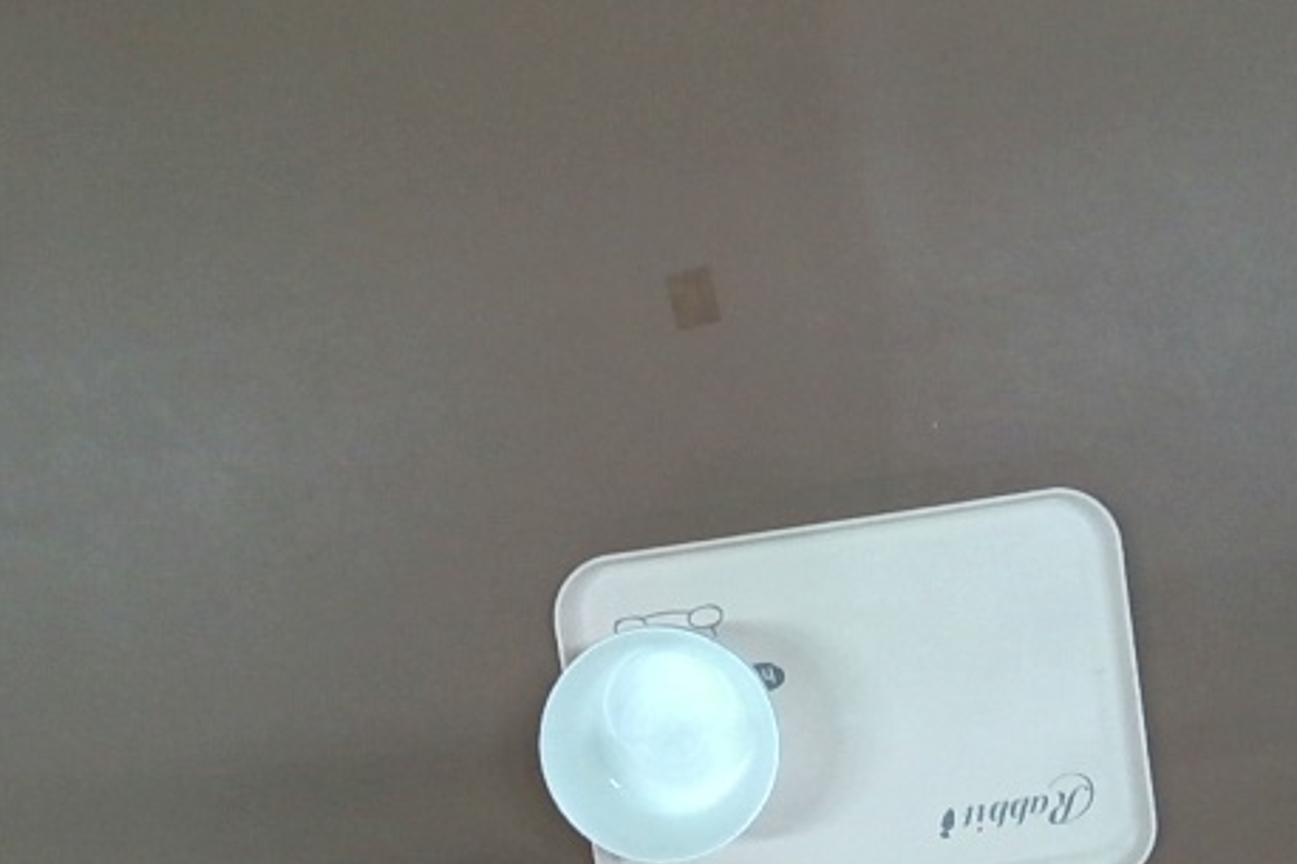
The real width of the white bowl-shaped cup at <655, 729> is roughly 11.9cm.
Looking through the camera, the white bowl-shaped cup at <655, 729> is about 58.4cm away.
From the tray at <944, 652> to the white bowl-shaped cup at <655, 729> it is 16.0cm.
